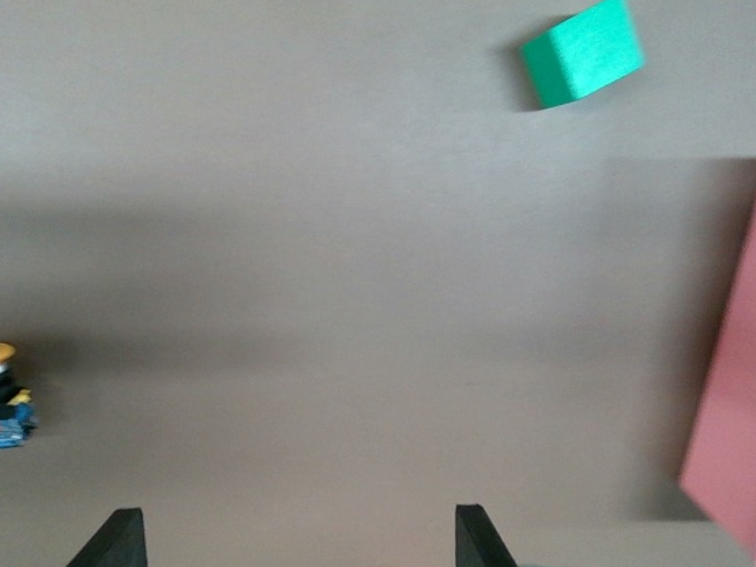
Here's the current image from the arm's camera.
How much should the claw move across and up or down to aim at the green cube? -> Right 17.5 centimeters and up 21.1 centimeters
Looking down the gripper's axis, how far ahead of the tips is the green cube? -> 19.7 centimeters
